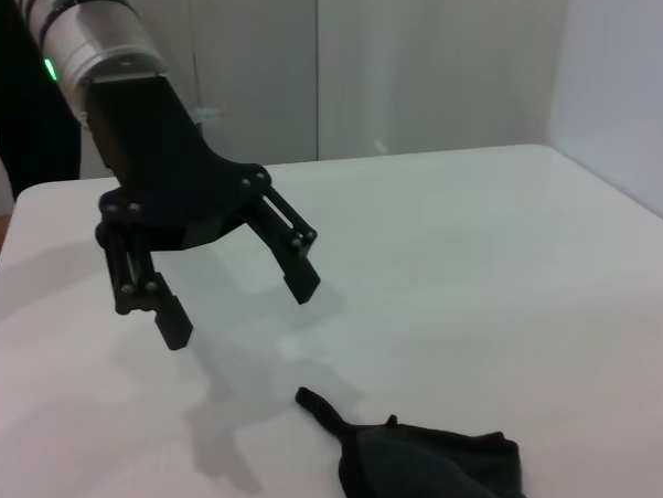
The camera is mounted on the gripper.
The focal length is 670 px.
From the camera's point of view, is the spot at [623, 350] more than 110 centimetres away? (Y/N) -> N
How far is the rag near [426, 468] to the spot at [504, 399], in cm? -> 10.8
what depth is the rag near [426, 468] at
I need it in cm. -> 32.6
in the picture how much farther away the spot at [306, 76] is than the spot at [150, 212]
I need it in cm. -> 172.8
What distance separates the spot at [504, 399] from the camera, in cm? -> 41.4
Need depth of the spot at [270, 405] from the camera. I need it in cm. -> 40.2
